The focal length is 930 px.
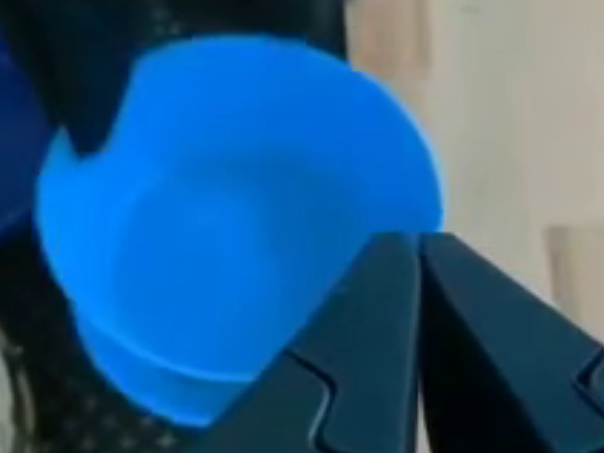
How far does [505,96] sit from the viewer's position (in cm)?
43.9

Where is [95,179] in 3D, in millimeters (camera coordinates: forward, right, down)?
(300, -65, -16)

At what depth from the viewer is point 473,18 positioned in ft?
1.48

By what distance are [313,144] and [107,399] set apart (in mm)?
155

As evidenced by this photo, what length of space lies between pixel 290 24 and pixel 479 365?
0.453ft

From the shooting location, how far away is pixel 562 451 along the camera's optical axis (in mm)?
63

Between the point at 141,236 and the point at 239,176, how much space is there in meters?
0.04

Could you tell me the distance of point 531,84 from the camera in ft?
1.45

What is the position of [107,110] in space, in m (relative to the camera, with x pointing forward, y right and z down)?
(0.288, -0.060, -0.036)

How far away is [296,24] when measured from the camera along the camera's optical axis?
0.20 meters

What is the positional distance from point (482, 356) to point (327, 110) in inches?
9.21

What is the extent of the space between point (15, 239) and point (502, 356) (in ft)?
1.20

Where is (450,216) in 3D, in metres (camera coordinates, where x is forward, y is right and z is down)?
(0.421, 0.068, -0.005)

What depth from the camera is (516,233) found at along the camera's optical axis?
0.42 meters

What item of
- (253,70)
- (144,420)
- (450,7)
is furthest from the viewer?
(450,7)

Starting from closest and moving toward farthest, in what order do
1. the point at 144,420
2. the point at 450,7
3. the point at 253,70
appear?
the point at 253,70 → the point at 144,420 → the point at 450,7

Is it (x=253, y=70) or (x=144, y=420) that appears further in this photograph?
(x=144, y=420)

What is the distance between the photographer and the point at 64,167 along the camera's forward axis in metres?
0.29

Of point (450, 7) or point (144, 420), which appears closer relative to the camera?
point (144, 420)

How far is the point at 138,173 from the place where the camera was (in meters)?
0.31

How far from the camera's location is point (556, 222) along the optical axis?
41.9 centimetres
